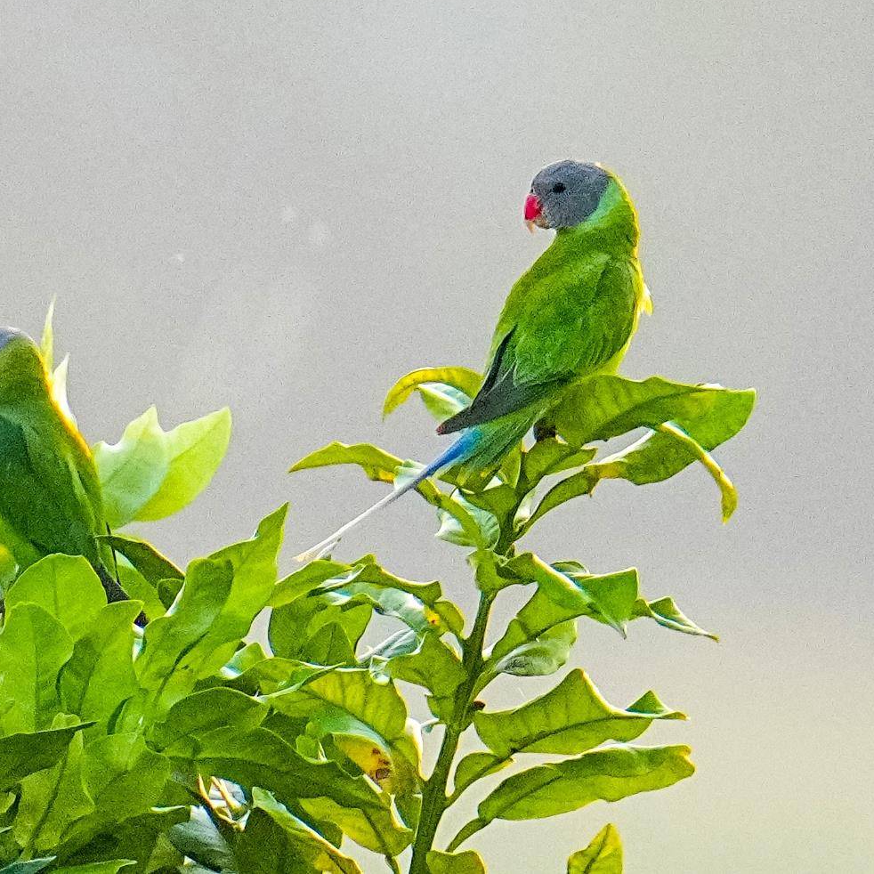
**How big is the green leaf @ 586,782 along its longest side?**
It's 123 mm long.

